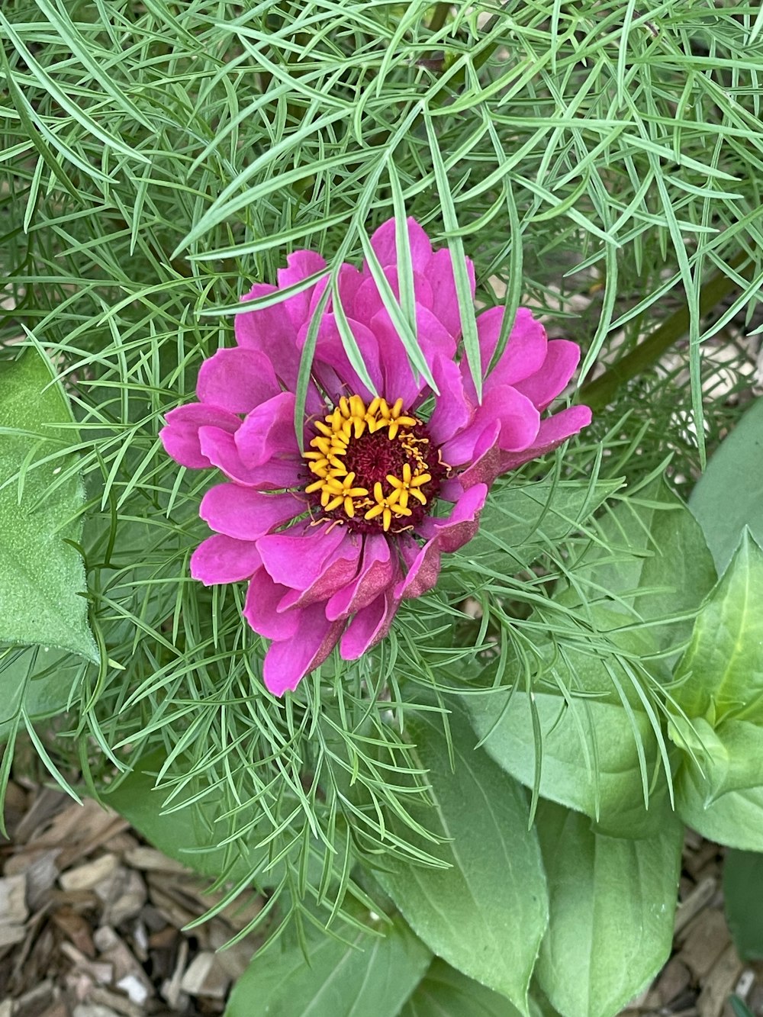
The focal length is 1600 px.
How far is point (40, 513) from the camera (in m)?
0.258
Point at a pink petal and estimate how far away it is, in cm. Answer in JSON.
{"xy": [241, 473], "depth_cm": 25.3}
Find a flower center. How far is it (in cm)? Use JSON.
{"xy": [374, 466], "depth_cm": 26.6}
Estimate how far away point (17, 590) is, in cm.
24.7
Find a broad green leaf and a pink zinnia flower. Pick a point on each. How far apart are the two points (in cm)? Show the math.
Broad green leaf: pixel (575, 753), depth ~ 31.1 cm
Pink zinnia flower: pixel (356, 452), depth ~ 26.9 cm
Gap in the image plane ~ 7.1 cm
Depth gap = 31.1 - 26.9 = 4.2 cm
Total distance = sqrt(gap in the image plane**2 + depth gap**2) = sqrt(7.1**2 + 4.2**2) = 8.2 cm
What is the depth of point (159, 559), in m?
0.290
